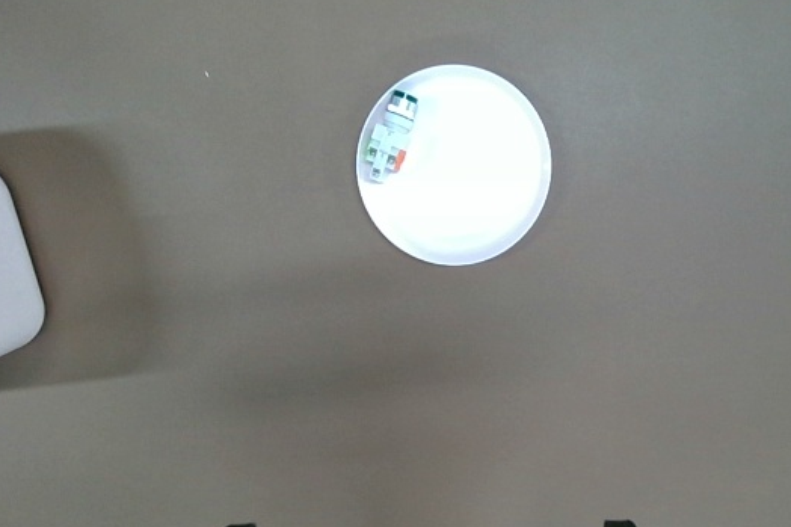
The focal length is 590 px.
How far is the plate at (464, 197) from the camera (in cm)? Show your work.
Physical span: about 18.4 cm
Opposite edges: (453, 65), (453, 265)
Apparent span = 265 - 65 = 200 px
Depth = focal length * physical span / apparent span = 590 * 18.4 / 200 = 54.3 cm
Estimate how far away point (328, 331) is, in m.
0.608
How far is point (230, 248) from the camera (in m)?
0.590
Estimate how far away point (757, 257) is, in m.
0.579
